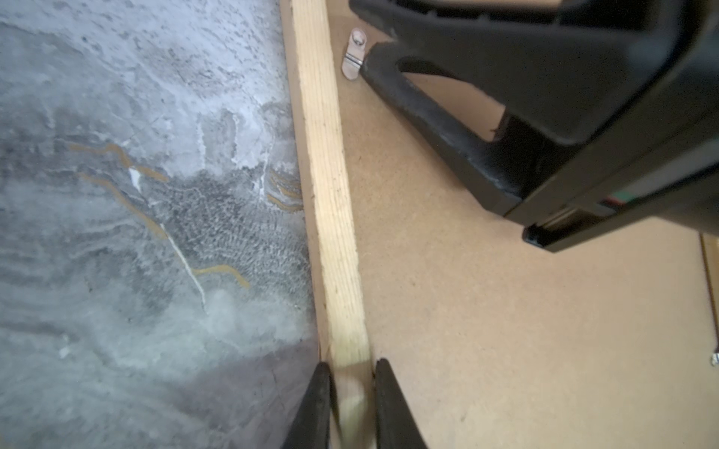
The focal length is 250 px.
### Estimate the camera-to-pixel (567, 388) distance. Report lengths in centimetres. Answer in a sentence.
In this image, the depth of pixel (567, 388) is roughly 13 cm.

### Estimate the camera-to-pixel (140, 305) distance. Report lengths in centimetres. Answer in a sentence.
In this image, the depth of pixel (140, 305) is roughly 9 cm.

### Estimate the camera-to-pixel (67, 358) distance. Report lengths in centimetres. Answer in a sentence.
In this image, the depth of pixel (67, 358) is roughly 8 cm.

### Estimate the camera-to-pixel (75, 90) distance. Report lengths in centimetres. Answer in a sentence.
In this image, the depth of pixel (75, 90) is roughly 8 cm.

